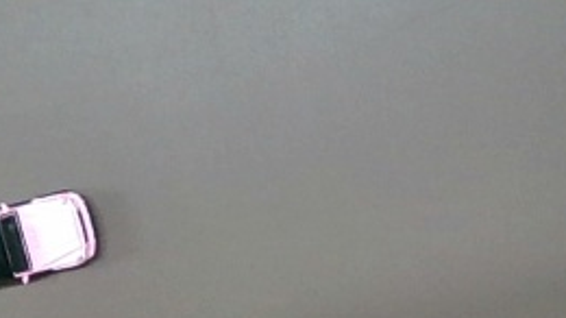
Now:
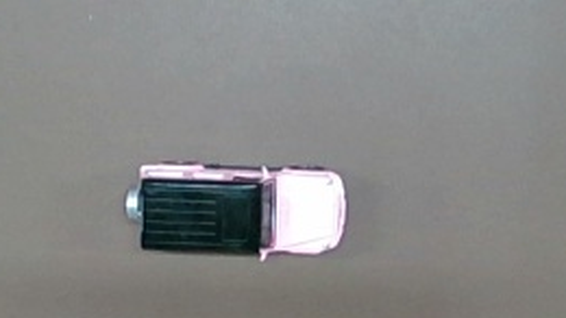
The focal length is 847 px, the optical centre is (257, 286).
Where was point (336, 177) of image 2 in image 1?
[73, 195]
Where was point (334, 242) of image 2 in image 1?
[89, 252]
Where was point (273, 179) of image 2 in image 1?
[12, 212]
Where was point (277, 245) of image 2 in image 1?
[35, 266]
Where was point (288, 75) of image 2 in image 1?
[16, 119]
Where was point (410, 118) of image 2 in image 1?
[128, 129]
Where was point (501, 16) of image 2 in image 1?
[179, 21]
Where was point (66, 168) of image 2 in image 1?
out of view
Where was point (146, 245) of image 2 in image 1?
out of view
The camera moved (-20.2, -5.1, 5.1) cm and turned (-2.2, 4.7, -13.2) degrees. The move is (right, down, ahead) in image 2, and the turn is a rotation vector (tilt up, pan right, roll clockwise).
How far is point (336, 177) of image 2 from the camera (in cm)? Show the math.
Same point in image 1: (73, 195)
Lens distortion: small
Corrected for the turn = (73, 195) rotated by (2.2, -4.7, 13.2) degrees = (28, 111)
Parallax in x = 28 − 336 = -308 px
Pixels from centre = 28 − 257 = -229 px
Depth = (focal length × move right − pixels from centre × move ahead) ÷ parallax = (847 × (-20.2) − (-229) × 5.1) ÷ (-308) = (-17109.4 − (-1167.9)) ÷ (-308) = -15941.5 ÷ (-308) = 51.8 cm
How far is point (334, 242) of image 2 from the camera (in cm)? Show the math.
Same point in image 1: (89, 252)
Lens distortion: small
Corrected for the turn = (89, 252) rotated by (2.2, -4.7, 13.2) degrees = (32, 172)
Parallax in x = 32 − 334 = -302 px
Pixels from centre = 32 − 257 = -225 px
Depth = (focal length × move right − pixels from centre × move ahead) ÷ parallax = (847 × (-20.2) − (-225) × 5.1) ÷ (-302) = (-17109.4 − (-1147.5)) ÷ (-302) = -15961.9 ÷ (-302) = 52.9 cm
